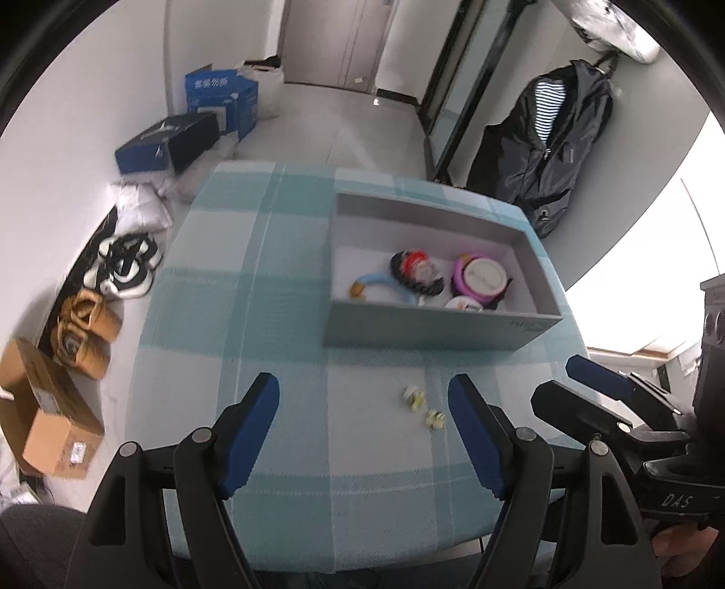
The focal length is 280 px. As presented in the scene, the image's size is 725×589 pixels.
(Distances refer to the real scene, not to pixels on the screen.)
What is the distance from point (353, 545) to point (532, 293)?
243mm

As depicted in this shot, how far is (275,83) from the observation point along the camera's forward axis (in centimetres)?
103.6

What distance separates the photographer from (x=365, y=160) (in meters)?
1.158

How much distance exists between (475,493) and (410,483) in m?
0.054

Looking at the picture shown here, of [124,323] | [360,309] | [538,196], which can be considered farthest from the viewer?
[124,323]

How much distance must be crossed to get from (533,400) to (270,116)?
1.675 m

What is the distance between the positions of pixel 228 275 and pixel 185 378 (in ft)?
0.291

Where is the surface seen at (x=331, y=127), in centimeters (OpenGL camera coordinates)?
(-17.1, 98.7, -128.9)

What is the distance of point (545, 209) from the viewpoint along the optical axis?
0.422 metres

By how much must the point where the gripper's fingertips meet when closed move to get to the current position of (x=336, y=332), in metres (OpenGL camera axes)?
(-0.016, 0.020, -0.045)

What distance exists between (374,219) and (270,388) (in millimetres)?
161

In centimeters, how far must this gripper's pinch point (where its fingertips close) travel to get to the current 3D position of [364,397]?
6.0

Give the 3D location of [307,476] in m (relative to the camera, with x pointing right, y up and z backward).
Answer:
(-0.034, -0.104, -0.149)

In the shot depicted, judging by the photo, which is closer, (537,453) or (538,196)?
(537,453)

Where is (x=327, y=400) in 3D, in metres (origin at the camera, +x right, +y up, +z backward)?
(-0.023, -0.060, -0.178)

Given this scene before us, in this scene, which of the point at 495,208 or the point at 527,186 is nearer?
the point at 495,208

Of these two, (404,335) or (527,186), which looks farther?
(527,186)

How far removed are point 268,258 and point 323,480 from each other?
0.174 metres

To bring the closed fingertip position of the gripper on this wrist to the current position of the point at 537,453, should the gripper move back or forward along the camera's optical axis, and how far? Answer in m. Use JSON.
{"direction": "back", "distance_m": 0.070}

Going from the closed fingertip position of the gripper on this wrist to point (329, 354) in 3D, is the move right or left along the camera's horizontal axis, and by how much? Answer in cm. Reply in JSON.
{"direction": "left", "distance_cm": 2.3}

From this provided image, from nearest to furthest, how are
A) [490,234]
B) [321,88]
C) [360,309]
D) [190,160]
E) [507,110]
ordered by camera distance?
1. [360,309]
2. [490,234]
3. [507,110]
4. [190,160]
5. [321,88]

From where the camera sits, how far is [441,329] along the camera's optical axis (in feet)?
0.587

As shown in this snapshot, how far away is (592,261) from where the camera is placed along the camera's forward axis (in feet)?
1.255

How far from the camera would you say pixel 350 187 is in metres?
0.295

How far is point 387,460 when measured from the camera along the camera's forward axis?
0.165 meters

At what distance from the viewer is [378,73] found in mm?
1666

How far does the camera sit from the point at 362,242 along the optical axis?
240mm
